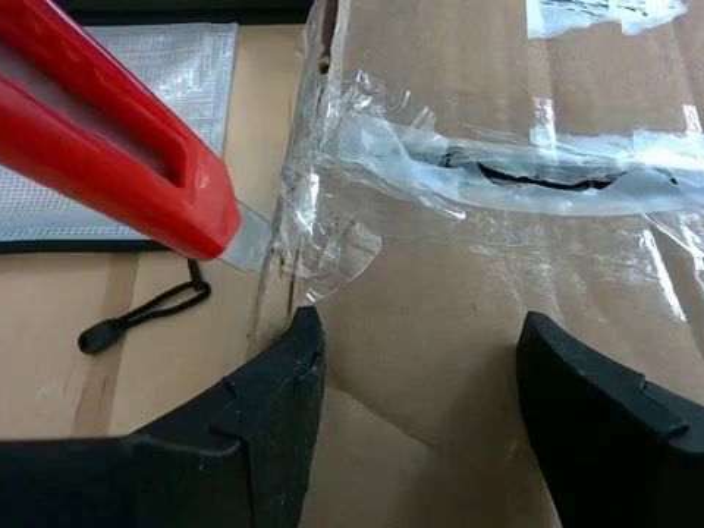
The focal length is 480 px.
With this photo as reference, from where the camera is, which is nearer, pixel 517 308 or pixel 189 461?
pixel 189 461

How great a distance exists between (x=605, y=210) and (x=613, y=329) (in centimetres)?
3.3

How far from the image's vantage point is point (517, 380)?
4.15 inches

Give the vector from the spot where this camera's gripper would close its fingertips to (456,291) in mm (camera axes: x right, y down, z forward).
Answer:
(8, -11, 6)

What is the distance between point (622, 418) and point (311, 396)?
51 millimetres

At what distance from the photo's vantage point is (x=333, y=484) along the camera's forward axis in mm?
100

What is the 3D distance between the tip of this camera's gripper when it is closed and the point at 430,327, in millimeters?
4

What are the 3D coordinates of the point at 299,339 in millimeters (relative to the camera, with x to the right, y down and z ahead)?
(-10, 14, 92)

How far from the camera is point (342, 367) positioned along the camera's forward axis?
109mm

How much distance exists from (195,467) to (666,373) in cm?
10.2

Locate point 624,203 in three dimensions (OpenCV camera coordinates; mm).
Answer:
(72, -16, 121)

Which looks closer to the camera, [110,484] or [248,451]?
[110,484]

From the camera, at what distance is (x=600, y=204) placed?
121mm

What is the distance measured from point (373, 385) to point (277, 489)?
39 millimetres

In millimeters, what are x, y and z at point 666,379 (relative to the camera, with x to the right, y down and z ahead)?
(70, 26, 102)

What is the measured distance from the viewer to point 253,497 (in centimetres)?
6.2

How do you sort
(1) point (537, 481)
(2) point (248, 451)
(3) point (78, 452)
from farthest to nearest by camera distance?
1. (1) point (537, 481)
2. (2) point (248, 451)
3. (3) point (78, 452)

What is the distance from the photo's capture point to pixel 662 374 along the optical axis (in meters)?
0.102

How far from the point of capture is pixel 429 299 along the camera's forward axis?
0.114 m

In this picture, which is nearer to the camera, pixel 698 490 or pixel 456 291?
pixel 698 490

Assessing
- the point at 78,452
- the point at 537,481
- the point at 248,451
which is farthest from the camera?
the point at 537,481

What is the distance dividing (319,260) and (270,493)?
0.195ft

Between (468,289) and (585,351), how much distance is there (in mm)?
35

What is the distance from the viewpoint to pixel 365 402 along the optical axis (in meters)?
0.106

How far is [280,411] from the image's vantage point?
0.071m

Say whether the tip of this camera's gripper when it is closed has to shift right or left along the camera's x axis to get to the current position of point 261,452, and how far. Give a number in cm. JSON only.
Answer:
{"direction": "left", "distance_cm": 2.9}
